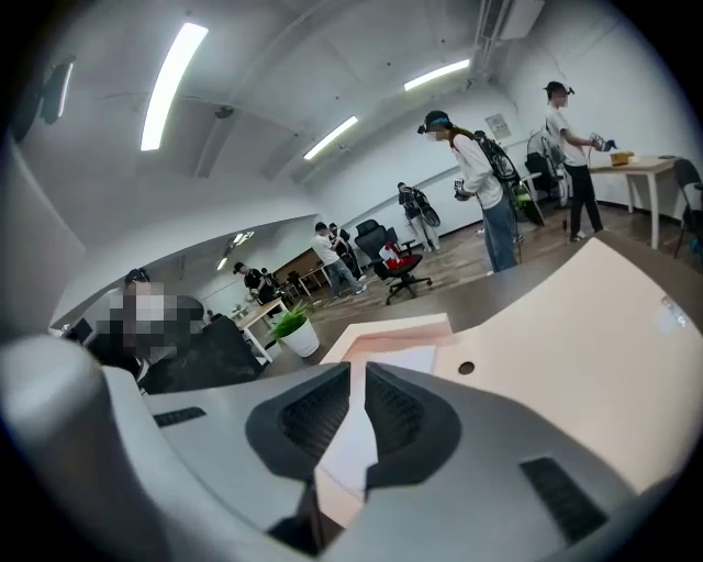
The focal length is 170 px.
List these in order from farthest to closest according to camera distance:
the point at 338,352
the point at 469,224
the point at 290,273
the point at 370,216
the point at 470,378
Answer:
the point at 290,273
the point at 370,216
the point at 469,224
the point at 338,352
the point at 470,378

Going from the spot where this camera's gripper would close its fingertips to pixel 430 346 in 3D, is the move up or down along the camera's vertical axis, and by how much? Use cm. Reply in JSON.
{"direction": "down", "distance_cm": 6.8}

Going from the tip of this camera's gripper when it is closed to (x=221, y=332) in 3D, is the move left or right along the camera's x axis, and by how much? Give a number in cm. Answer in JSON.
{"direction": "left", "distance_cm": 65.4}

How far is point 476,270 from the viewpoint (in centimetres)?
188.6

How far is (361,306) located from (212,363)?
2.221 meters

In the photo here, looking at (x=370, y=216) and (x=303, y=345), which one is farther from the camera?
(x=370, y=216)

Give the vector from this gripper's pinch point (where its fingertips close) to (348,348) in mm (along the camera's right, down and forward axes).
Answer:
(-7, 85, 224)

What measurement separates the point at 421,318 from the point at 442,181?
13.682 ft

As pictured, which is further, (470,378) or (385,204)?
(385,204)

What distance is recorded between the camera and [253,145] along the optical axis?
2256 mm

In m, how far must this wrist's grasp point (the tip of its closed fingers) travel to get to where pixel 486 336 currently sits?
0.261

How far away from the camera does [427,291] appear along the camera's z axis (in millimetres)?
2085

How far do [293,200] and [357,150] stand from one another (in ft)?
6.656

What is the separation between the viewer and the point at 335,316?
2846 mm

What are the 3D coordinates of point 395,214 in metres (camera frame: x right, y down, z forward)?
(1.023, -1.707, 3.962)

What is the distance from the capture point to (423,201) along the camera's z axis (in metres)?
2.891

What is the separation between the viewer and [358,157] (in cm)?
355.1

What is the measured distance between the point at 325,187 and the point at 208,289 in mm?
6475

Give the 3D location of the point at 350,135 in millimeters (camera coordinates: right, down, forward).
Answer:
(-104, -3399, 3111)

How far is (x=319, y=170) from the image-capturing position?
3.918 meters

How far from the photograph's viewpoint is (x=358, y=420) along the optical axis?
0.220m

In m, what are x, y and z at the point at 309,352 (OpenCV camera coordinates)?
(-0.145, 0.223, 0.489)

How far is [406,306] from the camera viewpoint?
0.454m

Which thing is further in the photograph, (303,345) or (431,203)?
(431,203)

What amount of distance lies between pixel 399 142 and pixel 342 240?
268.2 cm

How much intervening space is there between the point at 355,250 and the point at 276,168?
9.617 feet

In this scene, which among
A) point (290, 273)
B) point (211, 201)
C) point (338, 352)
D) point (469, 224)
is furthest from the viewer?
point (290, 273)
